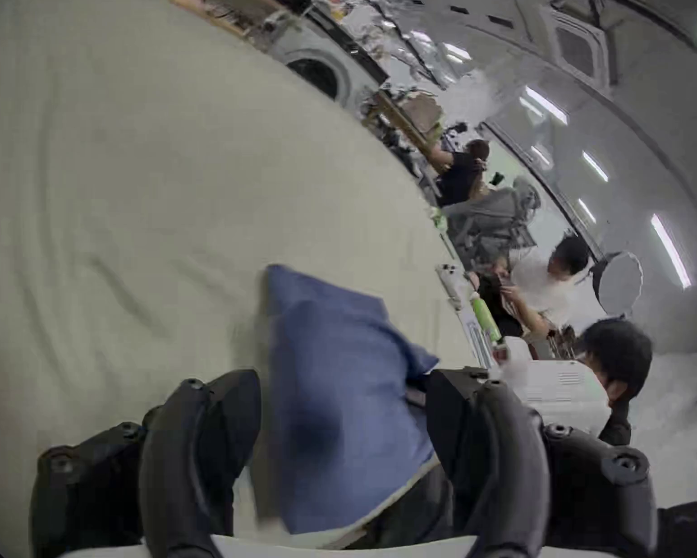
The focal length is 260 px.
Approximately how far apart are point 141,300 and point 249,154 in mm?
218

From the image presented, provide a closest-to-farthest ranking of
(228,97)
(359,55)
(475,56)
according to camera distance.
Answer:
(228,97) → (359,55) → (475,56)

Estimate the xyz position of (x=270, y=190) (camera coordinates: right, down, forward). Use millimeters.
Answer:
(-87, -98, 264)

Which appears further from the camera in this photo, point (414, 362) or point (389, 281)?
point (389, 281)

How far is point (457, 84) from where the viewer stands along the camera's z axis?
5.093 metres

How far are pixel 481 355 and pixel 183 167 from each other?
0.685 metres

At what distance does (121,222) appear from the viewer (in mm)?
120

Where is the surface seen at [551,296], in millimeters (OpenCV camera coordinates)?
(1109, 120, 1126)

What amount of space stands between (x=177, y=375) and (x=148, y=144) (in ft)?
0.623

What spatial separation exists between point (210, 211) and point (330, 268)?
14.1 cm

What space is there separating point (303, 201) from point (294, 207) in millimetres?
27

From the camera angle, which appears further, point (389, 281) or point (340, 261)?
point (389, 281)

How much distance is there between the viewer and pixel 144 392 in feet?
0.318

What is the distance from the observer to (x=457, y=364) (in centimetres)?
44.4

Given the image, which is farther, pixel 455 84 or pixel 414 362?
pixel 455 84

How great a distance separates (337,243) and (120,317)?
0.253 metres

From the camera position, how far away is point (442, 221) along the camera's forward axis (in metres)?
1.005

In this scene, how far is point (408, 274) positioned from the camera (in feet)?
1.508

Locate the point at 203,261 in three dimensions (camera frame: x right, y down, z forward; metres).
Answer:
(-0.103, -0.011, 0.163)

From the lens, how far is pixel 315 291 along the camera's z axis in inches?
8.81

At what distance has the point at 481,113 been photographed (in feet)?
17.634

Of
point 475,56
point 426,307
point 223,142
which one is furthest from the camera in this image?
point 475,56

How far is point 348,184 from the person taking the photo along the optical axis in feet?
1.508
